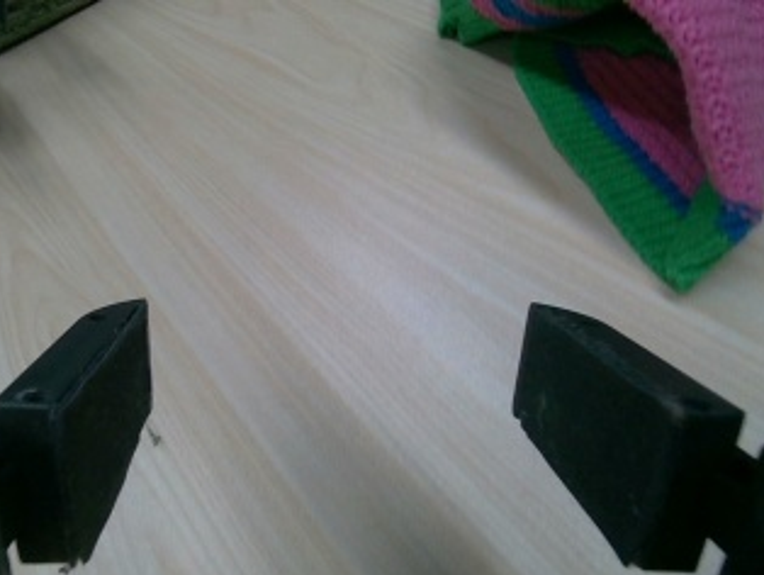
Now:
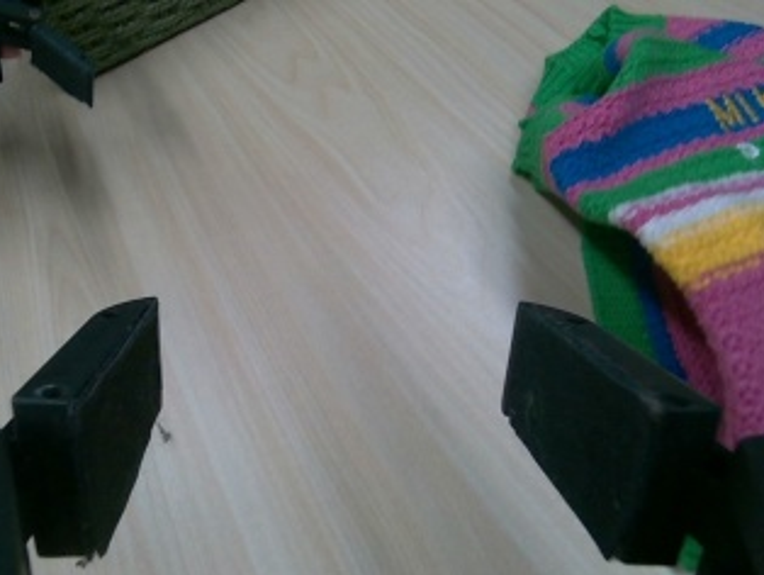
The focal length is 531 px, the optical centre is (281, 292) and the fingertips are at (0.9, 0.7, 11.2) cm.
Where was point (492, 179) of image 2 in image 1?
[420, 45]
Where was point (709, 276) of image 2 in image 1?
out of view
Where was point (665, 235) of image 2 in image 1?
out of view
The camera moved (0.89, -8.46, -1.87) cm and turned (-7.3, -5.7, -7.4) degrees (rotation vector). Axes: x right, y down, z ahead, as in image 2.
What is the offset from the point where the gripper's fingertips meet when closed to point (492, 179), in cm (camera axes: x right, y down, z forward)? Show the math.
Same point in image 1: (420, 45)
Lens distortion: small
Corrected for the turn = (420, 45) rotated by (7.3, 5.7, 7.4) degrees = (530, -28)
Shift in y = -28 - 179 = -207 px
Pixels from centre = -28 - 292 = -320 px
Depth = (focal length * move down - pixels from centre * move ahead) / shift = (531 * (-8.46) - (-320) * (-1.87)) / (-207) = (-4492.26 - 598.4) / (-207) = -5090.66 / (-207) = 24.6 cm
Right of the camera = (x - centre x) * depth / focal length = (492 - 281) * 24.6 / 531 = 9.8 cm
Down from the camera = (y - centre y) * depth / focal length = (179 - 292) * 24.6 / 531 = -5.2 cm
Offset = (right, down, depth) - fingertips = (9.8, -5.2, 24.6) - (0.9, 0.7, 11.2) = (8.9, -5.9, 13.4) cm
Between the fingers? no
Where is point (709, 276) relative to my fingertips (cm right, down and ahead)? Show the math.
Same point in image 1: out of view, so can't triangulate
Estimated depth ~ 14.2 cm
Right of the camera ~ 11.6 cm
Down from the camera ~ -0.4 cm
Offset = (right, down, depth) - fingertips = (11.6, -0.4, 14.2) - (0.9, 0.7, 11.2) = (10.7, -1.1, 3.0) cm
Between the fingers? no
